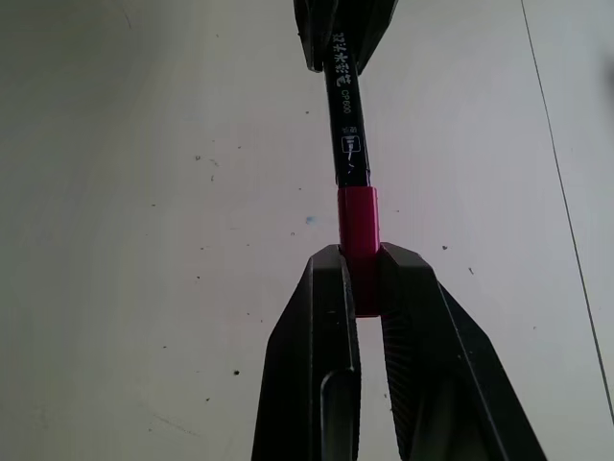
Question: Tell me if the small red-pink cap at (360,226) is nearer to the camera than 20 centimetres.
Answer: yes

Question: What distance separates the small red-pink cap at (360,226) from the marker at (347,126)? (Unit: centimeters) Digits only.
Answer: 2.8

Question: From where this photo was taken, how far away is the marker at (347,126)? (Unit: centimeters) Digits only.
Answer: 10.2

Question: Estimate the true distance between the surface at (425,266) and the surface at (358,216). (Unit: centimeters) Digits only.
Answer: 2.3

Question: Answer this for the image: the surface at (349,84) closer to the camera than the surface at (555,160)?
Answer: yes

